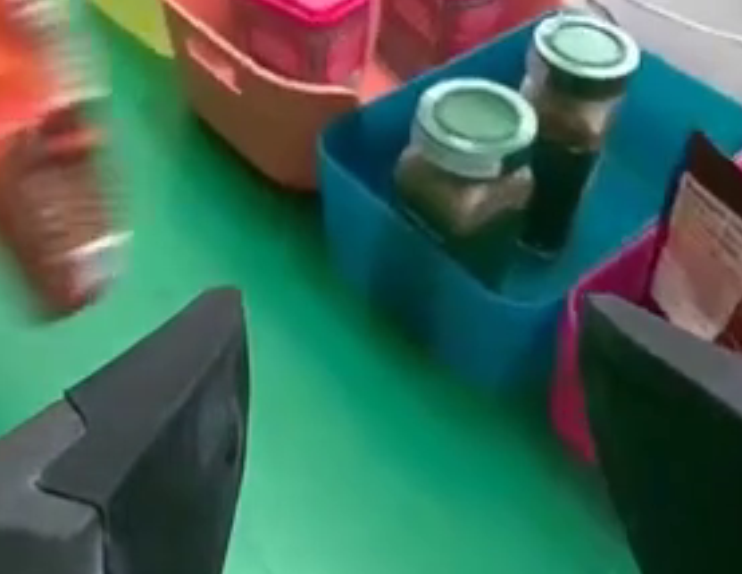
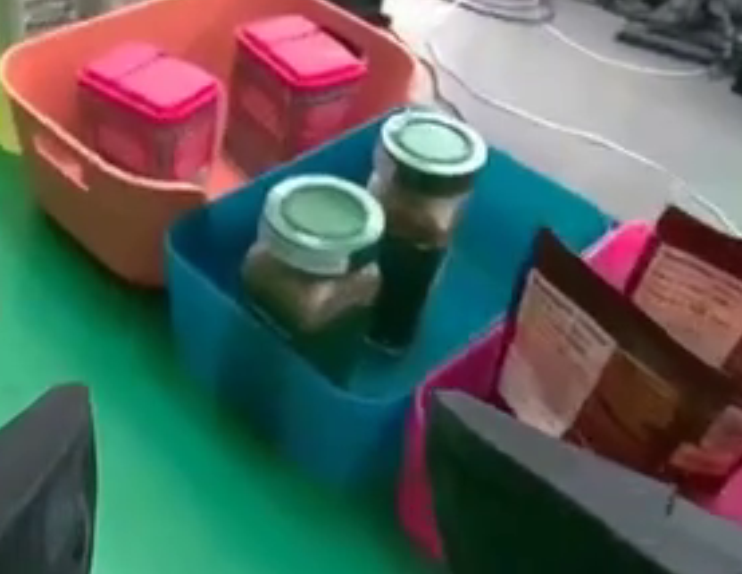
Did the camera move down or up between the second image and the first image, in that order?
down

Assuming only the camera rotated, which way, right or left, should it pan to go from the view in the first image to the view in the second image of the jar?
right

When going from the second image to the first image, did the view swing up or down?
down

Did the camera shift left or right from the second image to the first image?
left

